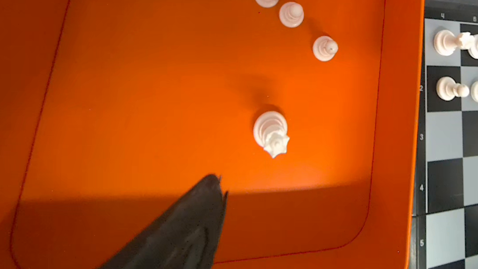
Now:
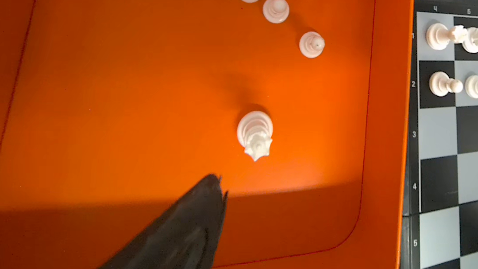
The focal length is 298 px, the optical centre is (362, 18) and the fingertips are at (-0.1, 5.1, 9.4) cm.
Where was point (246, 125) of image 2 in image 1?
[262, 124]
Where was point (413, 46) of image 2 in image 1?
[422, 51]
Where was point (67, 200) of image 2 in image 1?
[92, 193]
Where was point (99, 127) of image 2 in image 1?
[123, 124]
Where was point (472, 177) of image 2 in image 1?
[476, 180]
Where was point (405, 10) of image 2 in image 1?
[415, 16]
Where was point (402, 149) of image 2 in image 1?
[412, 150]
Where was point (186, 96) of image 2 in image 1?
[206, 96]
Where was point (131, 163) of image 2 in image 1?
[152, 159]
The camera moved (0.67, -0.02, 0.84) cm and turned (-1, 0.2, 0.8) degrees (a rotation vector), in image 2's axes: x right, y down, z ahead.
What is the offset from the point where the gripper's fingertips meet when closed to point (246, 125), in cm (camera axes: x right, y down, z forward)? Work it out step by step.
Same point in image 1: (262, 124)
Lens distortion: small
With the camera's turn undone = (262, 124) rotated by (1, -0.2, -0.8) degrees = (263, 120)
Disparity in x = 263 − 246 = 17 px
Pixels from centre = 263 − 362 = -99 px
Depth = (focal length × move right − pixels from centre × move ahead) / disparity = (298 × 0.67 − (-99) × 0.84) / 17 = (199.66 − (-83.16)) / 17 = 282.82 / 17 = 16.6 cm
Right of the camera ≈ -6.5 cm
Down from the camera ≈ 5.6 cm
From the fingertips = (right, down, depth) − fingertips = (-6.5, 5.6, 16.6) − (-0.1, 5.1, 9.4) = (-6.4, 0.5, 7.2) cm
Would closing now pinch that exact spot? no
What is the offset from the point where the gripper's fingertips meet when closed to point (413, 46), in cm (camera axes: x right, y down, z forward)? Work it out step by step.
Same point in image 1: (422, 51)
Lens distortion: small
With the camera's turn undone = (422, 51) rotated by (1, -0.2, -0.8) degrees = (421, 45)
Disparity in x = 421 − 413 = 8 px, too small to triangulate
Estimated depth ≈ 21.0 cm
Right of the camera ≈ 3.6 cm
Down from the camera ≈ 1.8 cm
From the fingertips = (right, down, depth) − fingertips = (3.6, 1.8, 21.0) − (-0.1, 5.1, 9.4) = (3.7, -3.3, 11.6) cm
Would closing now pinch that exact spot? no
